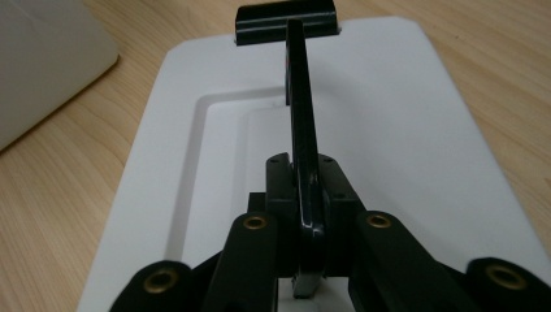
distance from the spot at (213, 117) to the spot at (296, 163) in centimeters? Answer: Around 12.3 cm.
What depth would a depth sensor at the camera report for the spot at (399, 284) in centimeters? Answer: Roughly 5.2 cm from the viewpoint.
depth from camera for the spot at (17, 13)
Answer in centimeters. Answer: Close to 16.7 cm.
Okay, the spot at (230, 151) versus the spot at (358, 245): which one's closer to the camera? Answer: The spot at (358, 245) sits closer.
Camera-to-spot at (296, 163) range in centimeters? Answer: Roughly 8.5 cm from the viewpoint.
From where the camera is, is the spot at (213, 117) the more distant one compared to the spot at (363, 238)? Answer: yes
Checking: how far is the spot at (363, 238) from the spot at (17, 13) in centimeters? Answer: Approximately 22.6 cm.
